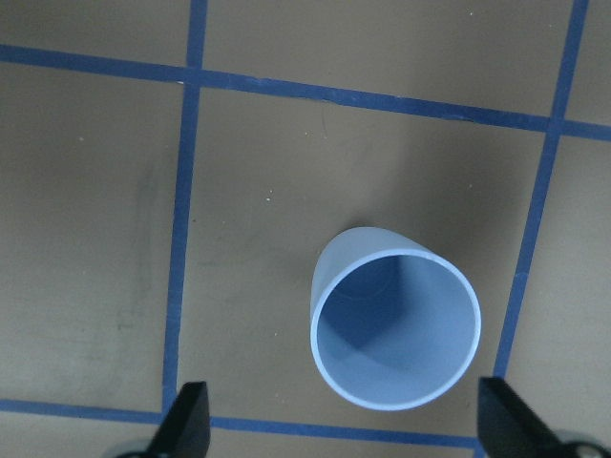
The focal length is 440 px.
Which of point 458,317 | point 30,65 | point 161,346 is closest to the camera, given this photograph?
point 458,317

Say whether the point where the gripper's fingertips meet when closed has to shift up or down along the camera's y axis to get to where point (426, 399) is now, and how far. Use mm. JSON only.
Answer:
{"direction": "down", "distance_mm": 21}

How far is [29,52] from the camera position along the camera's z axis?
0.851 feet

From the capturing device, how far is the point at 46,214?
281mm

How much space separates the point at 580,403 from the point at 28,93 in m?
0.43

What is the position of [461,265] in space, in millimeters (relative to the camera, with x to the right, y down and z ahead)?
(105, 24, 302)

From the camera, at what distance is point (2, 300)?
11.52 inches

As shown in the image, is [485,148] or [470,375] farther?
[470,375]

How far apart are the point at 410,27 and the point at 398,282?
0.16 m

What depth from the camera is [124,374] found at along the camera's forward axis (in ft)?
1.01

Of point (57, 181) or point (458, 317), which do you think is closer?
point (458, 317)

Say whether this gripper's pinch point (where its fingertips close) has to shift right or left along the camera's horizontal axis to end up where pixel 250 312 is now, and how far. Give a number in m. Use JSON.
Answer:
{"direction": "left", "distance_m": 0.050}

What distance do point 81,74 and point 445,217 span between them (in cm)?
24.3

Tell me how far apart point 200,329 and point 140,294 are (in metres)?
0.05

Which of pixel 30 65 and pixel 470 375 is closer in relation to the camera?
pixel 30 65

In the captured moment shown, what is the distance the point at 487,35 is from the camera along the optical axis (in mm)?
268

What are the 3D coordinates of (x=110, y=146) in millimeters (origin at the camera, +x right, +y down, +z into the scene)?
(-121, -52, 274)

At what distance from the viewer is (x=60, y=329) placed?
0.30m

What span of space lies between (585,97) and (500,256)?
0.371 feet

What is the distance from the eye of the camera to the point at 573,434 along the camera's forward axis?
0.33 m

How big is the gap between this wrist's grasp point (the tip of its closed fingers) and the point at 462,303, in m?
0.09

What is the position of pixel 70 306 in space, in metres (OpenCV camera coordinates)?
(-0.158, 0.051, 0.296)

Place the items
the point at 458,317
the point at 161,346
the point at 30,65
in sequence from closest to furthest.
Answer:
the point at 458,317 < the point at 30,65 < the point at 161,346

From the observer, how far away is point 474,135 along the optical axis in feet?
0.93

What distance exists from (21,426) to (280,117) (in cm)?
28.3

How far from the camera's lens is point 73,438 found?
0.32 metres

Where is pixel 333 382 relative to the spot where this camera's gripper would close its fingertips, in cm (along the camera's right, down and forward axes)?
(0.0, 1.2, 4.3)
